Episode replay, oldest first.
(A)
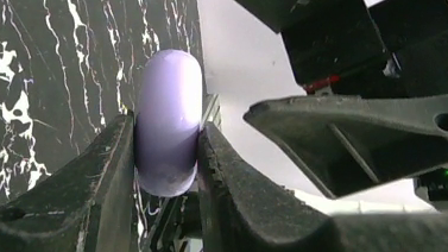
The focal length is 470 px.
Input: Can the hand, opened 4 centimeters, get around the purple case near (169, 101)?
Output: Yes
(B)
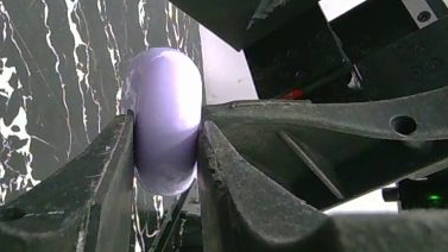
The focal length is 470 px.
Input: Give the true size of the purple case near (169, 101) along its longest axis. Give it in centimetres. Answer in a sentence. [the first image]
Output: The longest visible dimension of the purple case near (169, 101) is 4.7 centimeters.
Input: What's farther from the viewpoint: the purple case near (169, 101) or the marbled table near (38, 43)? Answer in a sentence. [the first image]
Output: Depth comparison of the purple case near (169, 101) and the marbled table near (38, 43): the farther is the marbled table.
